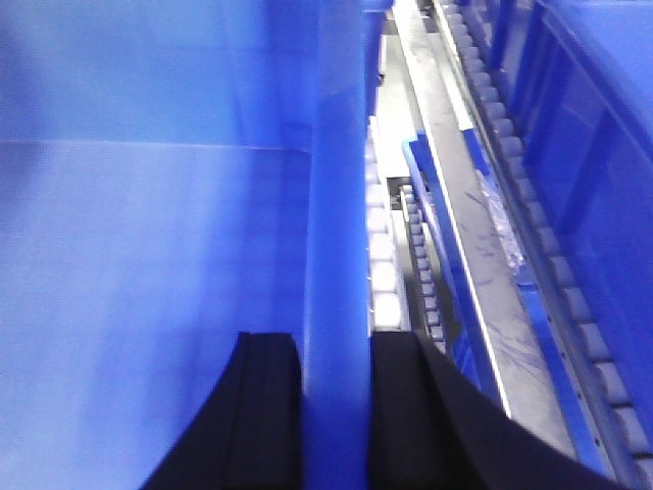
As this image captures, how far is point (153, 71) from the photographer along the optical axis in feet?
0.957

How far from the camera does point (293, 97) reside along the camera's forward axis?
0.302 meters

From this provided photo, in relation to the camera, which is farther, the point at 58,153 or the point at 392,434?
the point at 58,153

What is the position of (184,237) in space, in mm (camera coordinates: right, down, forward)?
(-86, 6, 310)

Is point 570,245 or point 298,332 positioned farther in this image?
point 570,245

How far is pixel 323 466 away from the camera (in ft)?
0.306

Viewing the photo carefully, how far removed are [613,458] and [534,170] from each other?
0.937 feet

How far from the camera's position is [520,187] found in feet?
1.762

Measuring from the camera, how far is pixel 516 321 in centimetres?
38.8

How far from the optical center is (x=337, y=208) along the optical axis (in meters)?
0.149

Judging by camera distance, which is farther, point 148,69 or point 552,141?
point 552,141

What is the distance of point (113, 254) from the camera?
0.305 metres

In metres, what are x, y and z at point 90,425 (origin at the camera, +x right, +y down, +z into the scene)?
(-0.117, 0.099, 0.254)

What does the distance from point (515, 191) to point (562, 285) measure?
116mm

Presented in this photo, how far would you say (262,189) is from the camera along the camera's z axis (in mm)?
326

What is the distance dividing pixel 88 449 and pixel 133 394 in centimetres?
3.1

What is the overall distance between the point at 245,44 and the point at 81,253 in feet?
0.520
